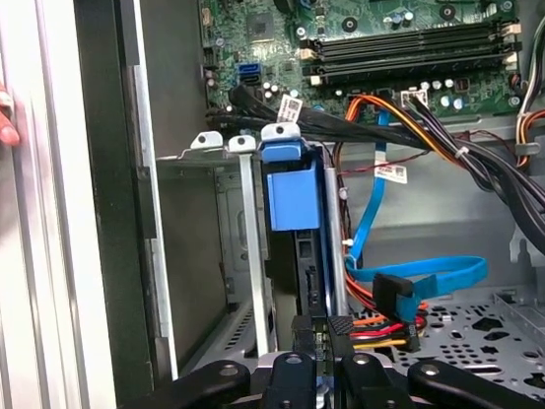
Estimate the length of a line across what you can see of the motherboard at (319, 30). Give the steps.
True span ≈ 24.1 cm
Opposite edges: (202, 30), (518, 30)
Span in the image = 518 - 202 = 316 px
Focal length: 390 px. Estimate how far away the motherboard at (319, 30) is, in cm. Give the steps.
Depth = focal length · true span / span in the image = 390 · 24.1 / 316 = 29.7 cm
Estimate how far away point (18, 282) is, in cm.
36.9
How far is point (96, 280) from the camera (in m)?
0.359
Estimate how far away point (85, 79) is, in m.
0.167
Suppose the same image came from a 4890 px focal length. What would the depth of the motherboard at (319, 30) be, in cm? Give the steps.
Depth = focal length · true span / span in the image = 4890 · 24.1 / 316 = 372.9 cm
